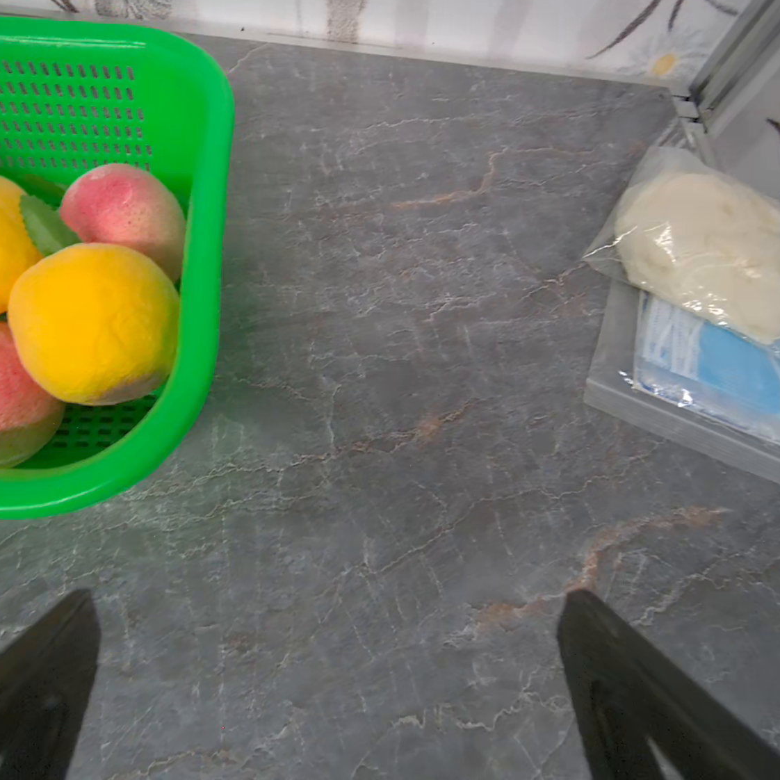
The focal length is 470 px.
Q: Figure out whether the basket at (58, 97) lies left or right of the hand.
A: left
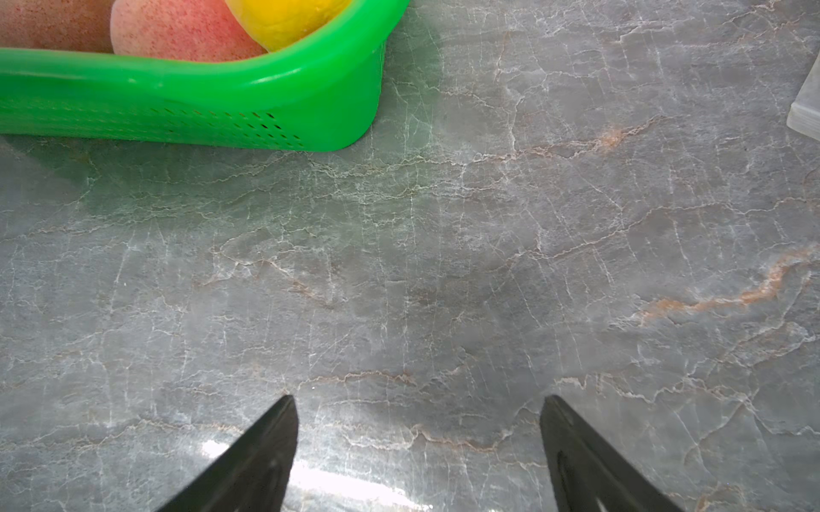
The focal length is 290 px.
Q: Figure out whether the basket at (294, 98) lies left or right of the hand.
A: left
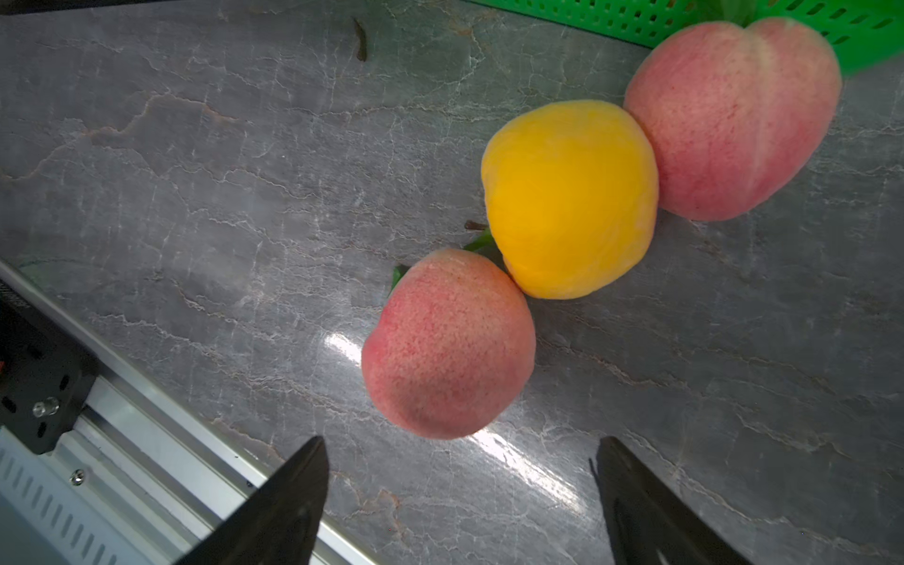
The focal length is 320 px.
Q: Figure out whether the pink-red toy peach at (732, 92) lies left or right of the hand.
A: right
